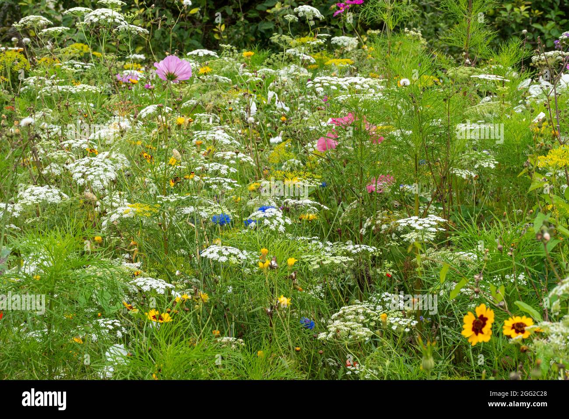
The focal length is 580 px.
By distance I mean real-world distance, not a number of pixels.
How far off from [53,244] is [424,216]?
173 cm

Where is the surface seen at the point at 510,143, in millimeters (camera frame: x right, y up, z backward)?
(1152, 338, -2953)

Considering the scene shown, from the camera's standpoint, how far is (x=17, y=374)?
1.99 metres

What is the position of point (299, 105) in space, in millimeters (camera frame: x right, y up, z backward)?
(101, 715, -3986)

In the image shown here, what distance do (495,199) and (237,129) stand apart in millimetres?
1790

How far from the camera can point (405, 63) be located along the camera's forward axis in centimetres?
306

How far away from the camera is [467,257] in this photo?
2229mm

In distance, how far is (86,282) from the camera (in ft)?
6.97

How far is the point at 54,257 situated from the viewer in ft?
6.99

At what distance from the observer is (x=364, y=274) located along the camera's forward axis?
2.66 m

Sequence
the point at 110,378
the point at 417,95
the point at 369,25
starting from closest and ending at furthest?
the point at 110,378 → the point at 417,95 → the point at 369,25

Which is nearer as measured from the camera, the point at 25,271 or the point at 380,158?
the point at 25,271

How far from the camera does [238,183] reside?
10.8 feet

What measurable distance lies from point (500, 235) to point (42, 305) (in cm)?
170

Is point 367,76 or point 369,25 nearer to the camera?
point 367,76

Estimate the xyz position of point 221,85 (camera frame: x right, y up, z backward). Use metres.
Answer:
(-0.53, 1.05, -4.88)

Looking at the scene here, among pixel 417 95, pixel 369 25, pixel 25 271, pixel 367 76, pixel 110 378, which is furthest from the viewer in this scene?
pixel 369 25

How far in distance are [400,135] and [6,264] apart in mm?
1870

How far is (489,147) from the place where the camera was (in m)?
3.08

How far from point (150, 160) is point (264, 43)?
4.84m

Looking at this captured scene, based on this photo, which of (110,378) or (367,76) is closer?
(110,378)

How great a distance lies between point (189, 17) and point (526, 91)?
14.6 ft

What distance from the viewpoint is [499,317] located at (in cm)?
206
